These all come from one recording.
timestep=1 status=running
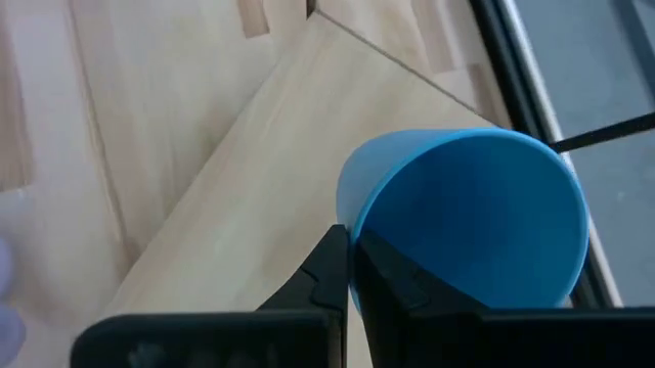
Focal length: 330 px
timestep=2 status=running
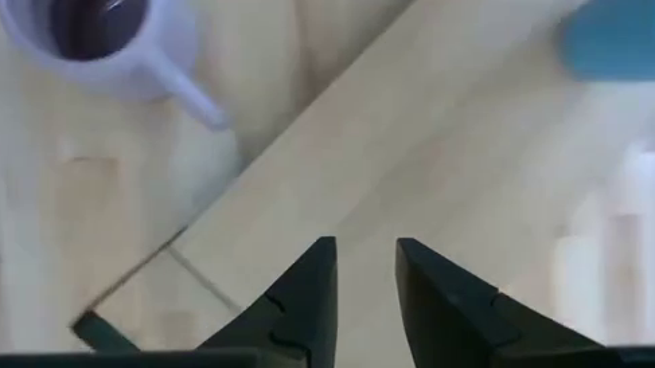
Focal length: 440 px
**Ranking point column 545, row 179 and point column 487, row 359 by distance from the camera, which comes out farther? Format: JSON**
{"value": "point column 545, row 179"}

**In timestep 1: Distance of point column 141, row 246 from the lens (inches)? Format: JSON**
{"value_in": 10.7}

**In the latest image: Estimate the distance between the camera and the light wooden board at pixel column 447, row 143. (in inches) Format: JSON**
{"value_in": 12.4}

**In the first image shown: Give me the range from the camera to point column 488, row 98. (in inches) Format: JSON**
{"value_in": 11.6}

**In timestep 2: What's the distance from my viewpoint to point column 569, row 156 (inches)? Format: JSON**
{"value_in": 12.9}

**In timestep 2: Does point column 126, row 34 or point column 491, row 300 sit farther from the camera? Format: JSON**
{"value": "point column 126, row 34"}

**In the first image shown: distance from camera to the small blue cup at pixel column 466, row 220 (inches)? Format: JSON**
{"value_in": 5.6}

